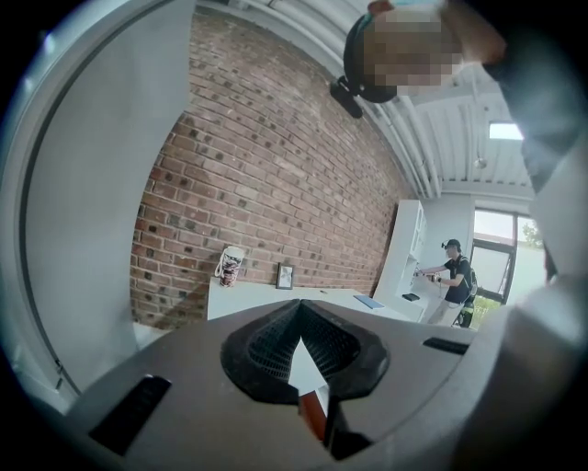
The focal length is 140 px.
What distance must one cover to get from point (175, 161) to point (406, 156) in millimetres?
2263

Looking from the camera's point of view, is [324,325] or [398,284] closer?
[324,325]

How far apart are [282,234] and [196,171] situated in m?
0.537

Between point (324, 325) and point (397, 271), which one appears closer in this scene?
point (324, 325)

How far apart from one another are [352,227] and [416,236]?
102.0 cm

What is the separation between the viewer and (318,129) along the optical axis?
2.627ft

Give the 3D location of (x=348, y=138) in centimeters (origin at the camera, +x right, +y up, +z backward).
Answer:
(41.9, 77.0, -96.4)

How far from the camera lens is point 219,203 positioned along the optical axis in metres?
0.585

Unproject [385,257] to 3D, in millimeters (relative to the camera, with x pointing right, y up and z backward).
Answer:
(1130, -311, -1591)

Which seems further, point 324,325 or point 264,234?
point 264,234

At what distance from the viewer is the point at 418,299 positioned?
127.8 centimetres

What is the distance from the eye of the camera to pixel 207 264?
0.590 meters

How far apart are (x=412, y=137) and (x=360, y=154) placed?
81.2 cm

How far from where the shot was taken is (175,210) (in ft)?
1.597

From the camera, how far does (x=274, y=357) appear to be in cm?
7.2

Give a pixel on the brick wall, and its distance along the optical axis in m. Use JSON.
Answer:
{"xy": [267, 185], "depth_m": 0.695}

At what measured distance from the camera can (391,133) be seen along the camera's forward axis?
3.969ft

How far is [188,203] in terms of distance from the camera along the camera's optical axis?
51.3 centimetres
